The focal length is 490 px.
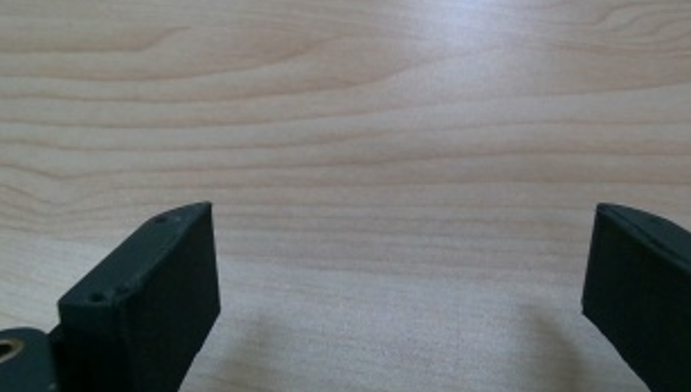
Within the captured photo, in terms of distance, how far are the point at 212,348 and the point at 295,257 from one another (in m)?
0.03

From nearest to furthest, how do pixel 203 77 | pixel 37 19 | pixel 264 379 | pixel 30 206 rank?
pixel 264 379 → pixel 30 206 → pixel 203 77 → pixel 37 19

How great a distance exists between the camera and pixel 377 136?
5.68 inches

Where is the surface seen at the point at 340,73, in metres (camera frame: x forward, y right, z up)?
(0.159, -0.001, 0.040)

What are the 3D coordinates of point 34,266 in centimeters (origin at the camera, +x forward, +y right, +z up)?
(12.6, -7.9, -1.8)

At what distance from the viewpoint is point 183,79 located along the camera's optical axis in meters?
0.16

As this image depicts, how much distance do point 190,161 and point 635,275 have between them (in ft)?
0.38

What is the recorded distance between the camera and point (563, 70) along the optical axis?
0.15 m

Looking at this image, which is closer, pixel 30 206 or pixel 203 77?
pixel 30 206

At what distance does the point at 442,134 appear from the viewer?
14.3cm

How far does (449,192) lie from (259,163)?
2.12 inches

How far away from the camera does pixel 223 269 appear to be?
4.85 inches

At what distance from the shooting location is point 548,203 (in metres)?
0.13

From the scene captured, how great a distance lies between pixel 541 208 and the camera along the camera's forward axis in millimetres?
128

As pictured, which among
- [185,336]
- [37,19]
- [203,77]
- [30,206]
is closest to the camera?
[185,336]

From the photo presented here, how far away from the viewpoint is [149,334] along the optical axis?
0.07 metres

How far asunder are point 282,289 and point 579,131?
9.6 cm

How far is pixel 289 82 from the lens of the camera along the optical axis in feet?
0.52

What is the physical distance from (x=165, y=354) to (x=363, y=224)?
66mm

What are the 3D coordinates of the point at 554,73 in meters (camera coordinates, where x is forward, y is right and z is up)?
(0.155, 0.067, 0.039)

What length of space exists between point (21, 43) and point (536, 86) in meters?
0.18

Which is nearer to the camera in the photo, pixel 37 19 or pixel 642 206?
pixel 642 206

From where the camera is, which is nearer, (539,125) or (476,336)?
(476,336)
